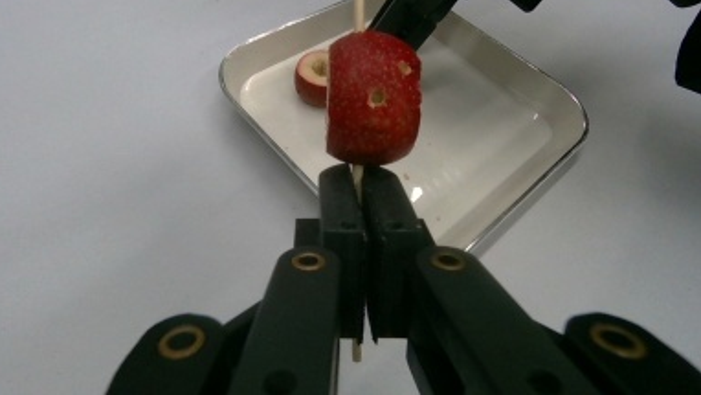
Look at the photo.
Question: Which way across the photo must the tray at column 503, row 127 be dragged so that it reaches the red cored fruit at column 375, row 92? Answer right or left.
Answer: Left.

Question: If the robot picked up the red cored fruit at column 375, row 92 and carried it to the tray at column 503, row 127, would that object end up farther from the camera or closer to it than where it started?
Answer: Farther.

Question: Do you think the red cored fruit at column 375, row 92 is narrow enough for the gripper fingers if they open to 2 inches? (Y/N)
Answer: Y.

